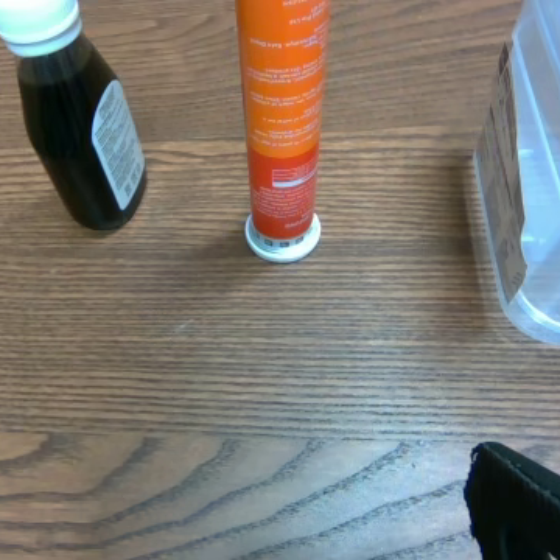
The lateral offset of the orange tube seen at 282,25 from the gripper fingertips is 16 mm right.
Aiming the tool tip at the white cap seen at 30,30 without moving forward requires 65 mm left and 74 mm up.
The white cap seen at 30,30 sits 169 mm from the camera.
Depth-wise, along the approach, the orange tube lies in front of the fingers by 83 mm.
